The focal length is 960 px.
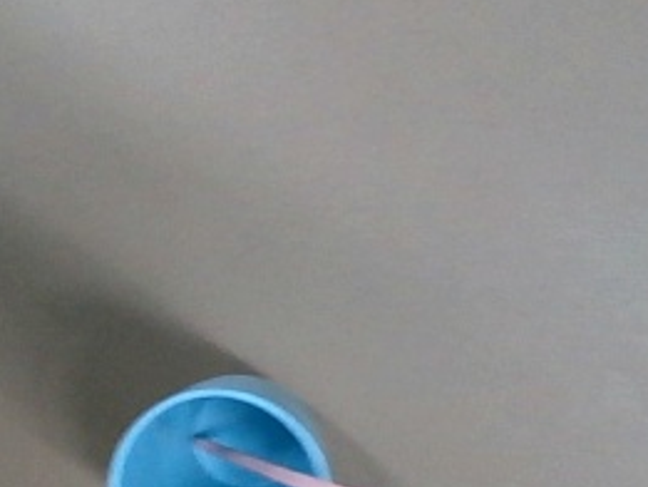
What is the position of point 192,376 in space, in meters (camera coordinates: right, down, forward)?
(-0.059, 0.060, 0.426)

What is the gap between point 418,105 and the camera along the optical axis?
0.418m

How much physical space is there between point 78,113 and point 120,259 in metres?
0.067

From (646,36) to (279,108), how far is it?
15.9 cm

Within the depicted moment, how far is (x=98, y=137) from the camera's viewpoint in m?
0.425

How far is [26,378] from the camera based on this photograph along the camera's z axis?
0.430 m

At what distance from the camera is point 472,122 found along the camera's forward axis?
417 millimetres

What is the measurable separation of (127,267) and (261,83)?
0.100m

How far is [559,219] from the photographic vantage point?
1.366ft

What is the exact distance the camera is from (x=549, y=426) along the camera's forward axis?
419 mm

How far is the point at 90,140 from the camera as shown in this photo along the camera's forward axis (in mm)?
425

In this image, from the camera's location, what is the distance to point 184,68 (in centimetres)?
42.2

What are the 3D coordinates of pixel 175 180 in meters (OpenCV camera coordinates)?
(-0.065, -0.027, 0.424)

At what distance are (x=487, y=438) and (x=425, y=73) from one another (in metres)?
0.161

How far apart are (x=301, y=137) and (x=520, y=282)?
0.372 feet

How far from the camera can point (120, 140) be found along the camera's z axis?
1.393ft

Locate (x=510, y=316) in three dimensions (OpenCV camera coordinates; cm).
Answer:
(8.1, 3.2, 41.9)

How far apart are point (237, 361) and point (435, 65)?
0.155m
